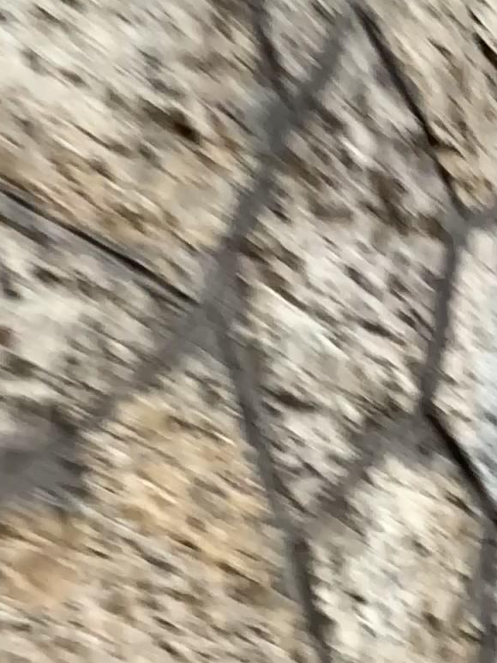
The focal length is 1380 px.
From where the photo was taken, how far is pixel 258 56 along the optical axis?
4.16 ft

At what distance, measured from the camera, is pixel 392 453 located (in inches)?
52.1

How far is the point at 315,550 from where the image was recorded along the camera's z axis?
126cm

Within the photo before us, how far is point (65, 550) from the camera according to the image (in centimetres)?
110

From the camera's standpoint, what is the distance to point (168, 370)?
117cm

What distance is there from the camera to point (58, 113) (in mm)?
1136

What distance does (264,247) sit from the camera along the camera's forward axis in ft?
4.10

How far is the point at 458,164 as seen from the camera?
140 centimetres

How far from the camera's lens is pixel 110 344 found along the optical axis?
1142 millimetres
